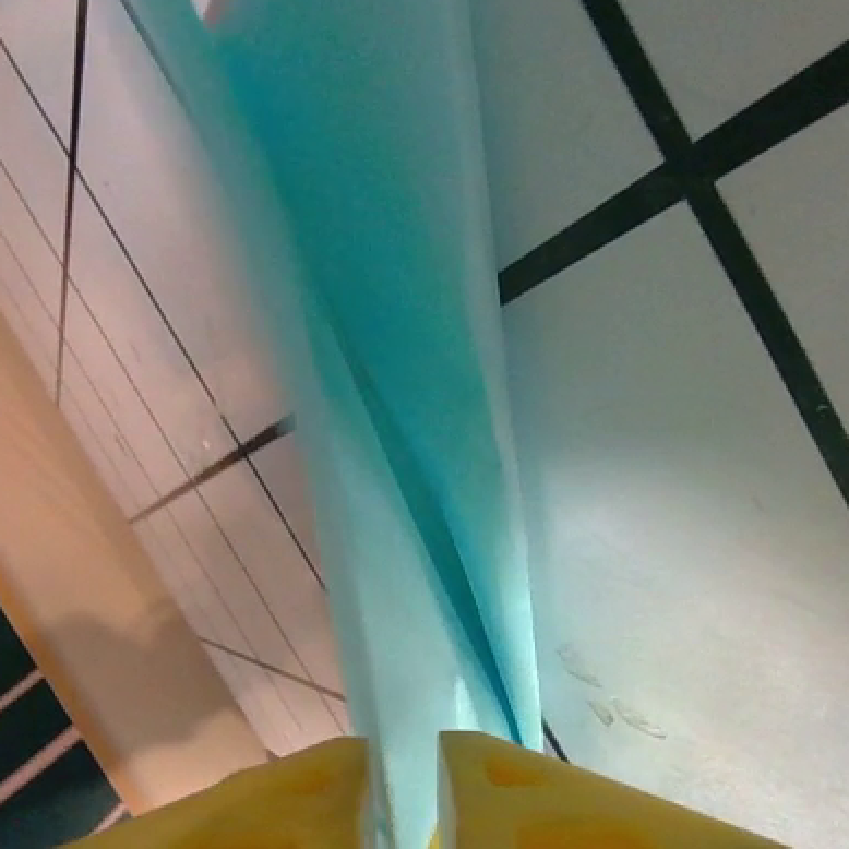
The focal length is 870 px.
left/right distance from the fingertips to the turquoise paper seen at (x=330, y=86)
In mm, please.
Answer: 10 left
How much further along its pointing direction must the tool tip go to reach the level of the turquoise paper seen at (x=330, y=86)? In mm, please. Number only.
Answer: 60
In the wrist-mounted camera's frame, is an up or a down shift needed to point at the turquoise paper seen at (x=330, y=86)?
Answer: up
